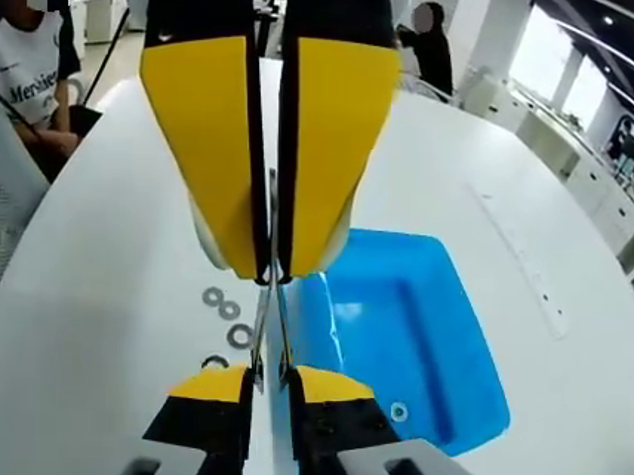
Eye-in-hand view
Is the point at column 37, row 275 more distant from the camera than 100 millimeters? Yes
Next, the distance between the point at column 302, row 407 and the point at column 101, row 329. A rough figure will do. Around 168 millimeters
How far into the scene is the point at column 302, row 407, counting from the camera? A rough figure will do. Around 79 millimeters
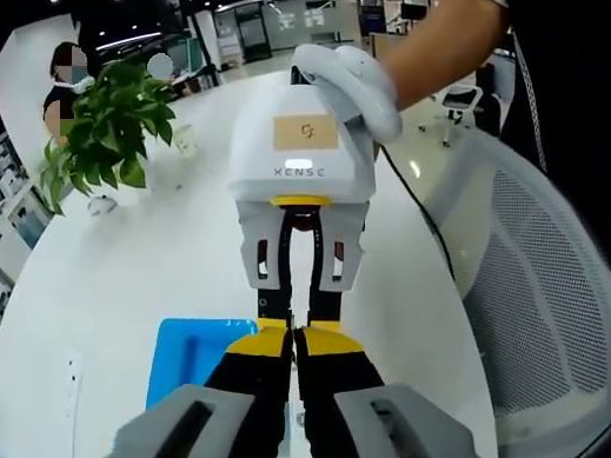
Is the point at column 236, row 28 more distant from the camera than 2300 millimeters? Yes
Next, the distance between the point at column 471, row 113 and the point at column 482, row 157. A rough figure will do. Around 2074 millimeters
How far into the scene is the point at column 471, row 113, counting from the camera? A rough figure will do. Around 1665 millimeters
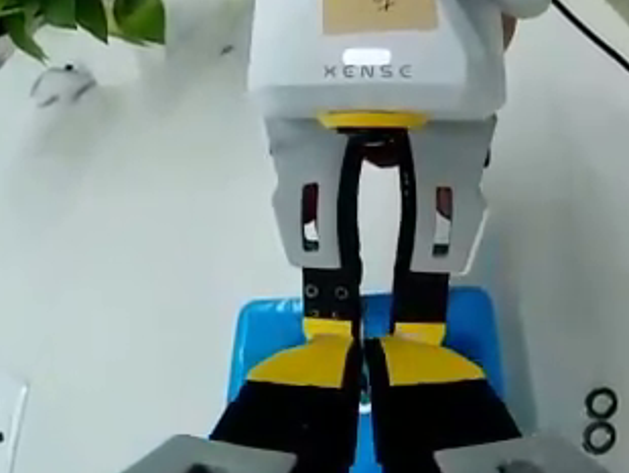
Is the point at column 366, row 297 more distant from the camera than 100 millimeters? Yes
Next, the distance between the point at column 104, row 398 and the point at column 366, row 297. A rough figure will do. Around 200 millimeters
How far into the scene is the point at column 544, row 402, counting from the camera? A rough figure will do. Around 195 millimeters
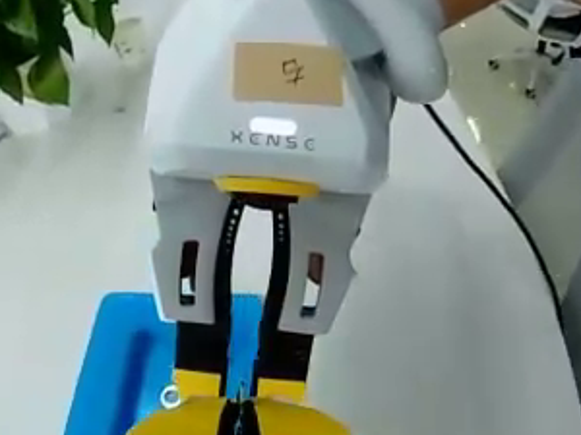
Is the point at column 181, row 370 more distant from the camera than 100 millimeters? Yes
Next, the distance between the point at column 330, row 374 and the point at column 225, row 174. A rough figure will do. Around 228 millimeters
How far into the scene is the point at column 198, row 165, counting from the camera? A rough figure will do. Around 96 millimeters
